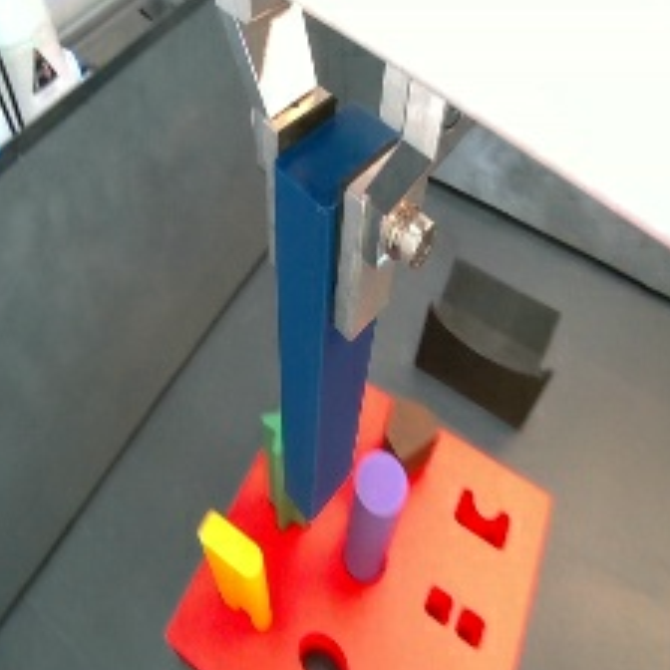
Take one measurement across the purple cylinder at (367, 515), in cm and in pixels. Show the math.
Physical size ≈ 2.8 cm
Opposite edges: (352, 513), (396, 519)
Size in the image = √((396 − 352)² + (519 − 513)²) = 44 px
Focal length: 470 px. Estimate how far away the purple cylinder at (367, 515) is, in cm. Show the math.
Distance = focal length × physical size ÷ size in the image = 470 × 2.8 ÷ 44 = 29.9 cm
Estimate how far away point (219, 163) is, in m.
0.538
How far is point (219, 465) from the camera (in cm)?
46.0
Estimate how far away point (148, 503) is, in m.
0.442
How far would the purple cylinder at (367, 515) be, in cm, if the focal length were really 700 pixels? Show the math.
Distance = focal length × physical size ÷ size in the image = 700 × 2.8 ÷ 44 = 44.5 cm
